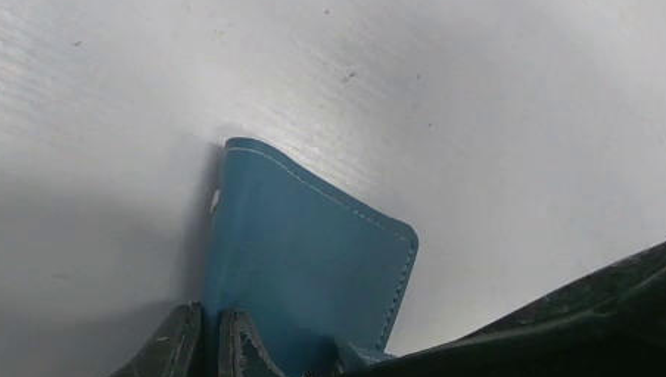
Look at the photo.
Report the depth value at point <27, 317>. around 0.134 m
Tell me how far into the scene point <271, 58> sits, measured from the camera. around 0.172 m
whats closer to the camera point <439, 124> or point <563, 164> point <439, 124>
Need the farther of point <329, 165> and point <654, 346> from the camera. point <329, 165>
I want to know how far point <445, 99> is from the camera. around 0.216 m
